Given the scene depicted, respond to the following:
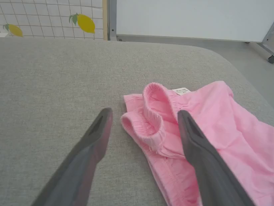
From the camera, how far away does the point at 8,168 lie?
169mm

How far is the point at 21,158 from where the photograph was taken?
0.18 m

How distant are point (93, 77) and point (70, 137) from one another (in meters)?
0.12

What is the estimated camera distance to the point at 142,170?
0.19 m

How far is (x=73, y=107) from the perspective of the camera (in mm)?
242

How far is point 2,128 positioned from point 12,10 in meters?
0.65

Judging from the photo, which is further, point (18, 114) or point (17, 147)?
point (18, 114)

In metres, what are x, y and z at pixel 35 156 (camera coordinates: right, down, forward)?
(-0.113, 0.060, 0.185)

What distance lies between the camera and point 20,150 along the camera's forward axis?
18.6 cm

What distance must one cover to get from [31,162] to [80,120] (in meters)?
0.07

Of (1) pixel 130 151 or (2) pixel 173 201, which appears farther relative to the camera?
(1) pixel 130 151

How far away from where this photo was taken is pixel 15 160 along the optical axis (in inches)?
6.96

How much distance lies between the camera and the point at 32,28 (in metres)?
0.67

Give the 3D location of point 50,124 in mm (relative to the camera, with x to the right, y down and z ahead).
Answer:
(-114, 28, 217)

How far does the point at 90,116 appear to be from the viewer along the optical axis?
23.3 cm

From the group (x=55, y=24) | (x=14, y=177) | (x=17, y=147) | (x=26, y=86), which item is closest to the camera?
(x=14, y=177)

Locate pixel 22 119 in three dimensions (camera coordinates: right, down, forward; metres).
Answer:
(-0.150, 0.022, 0.213)

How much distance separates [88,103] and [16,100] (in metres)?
0.10

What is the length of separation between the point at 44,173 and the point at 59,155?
22mm

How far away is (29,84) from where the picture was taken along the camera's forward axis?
0.26 m

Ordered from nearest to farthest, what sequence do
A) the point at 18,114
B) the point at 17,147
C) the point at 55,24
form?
the point at 17,147 → the point at 18,114 → the point at 55,24

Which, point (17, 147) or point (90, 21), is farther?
point (90, 21)

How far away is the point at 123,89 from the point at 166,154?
0.13 meters
